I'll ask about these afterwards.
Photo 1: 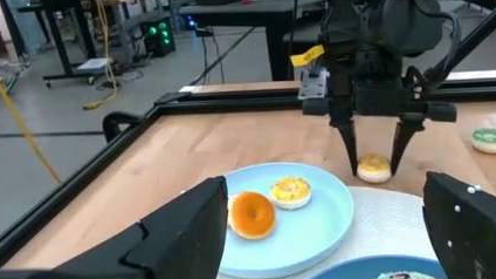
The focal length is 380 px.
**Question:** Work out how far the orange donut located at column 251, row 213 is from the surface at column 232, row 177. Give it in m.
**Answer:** 0.092m

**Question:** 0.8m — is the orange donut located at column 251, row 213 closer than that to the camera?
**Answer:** yep

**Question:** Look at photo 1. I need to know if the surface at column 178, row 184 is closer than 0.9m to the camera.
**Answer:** yep

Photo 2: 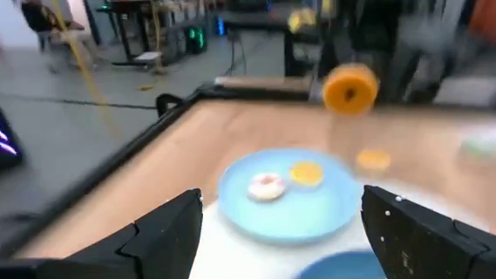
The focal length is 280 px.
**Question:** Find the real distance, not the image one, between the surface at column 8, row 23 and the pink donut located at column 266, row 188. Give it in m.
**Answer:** 6.018m

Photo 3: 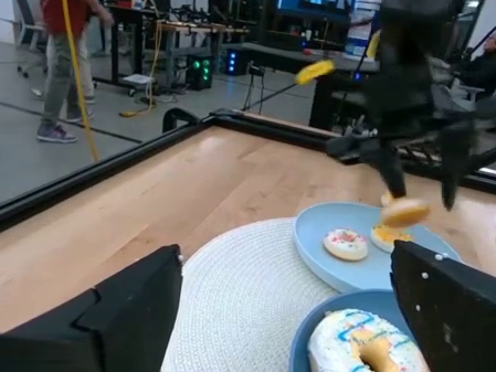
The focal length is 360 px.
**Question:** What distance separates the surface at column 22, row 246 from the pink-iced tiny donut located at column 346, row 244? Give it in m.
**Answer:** 0.331m

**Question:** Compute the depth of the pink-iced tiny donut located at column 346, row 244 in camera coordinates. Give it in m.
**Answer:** 0.393m

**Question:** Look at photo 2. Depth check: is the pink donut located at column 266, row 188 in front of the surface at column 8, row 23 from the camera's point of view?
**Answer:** yep

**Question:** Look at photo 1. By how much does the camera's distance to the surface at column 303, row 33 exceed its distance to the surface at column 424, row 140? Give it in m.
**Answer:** 0.501m

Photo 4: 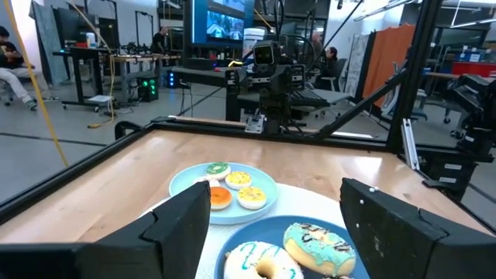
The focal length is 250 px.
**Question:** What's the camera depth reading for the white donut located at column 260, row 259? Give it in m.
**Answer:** 0.264m

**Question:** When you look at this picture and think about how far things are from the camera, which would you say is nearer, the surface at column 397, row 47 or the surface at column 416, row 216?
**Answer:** the surface at column 416, row 216

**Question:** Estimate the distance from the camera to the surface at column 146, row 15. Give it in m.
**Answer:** 4.801m

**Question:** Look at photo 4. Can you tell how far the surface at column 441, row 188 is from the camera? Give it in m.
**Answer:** 0.539m

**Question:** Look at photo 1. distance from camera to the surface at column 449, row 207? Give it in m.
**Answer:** 0.086m

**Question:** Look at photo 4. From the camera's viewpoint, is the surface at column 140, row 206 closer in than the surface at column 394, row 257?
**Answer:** nope

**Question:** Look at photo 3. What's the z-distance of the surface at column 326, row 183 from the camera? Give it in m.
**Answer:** 0.594m

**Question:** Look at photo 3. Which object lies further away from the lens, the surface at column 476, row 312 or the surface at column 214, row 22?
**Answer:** the surface at column 214, row 22

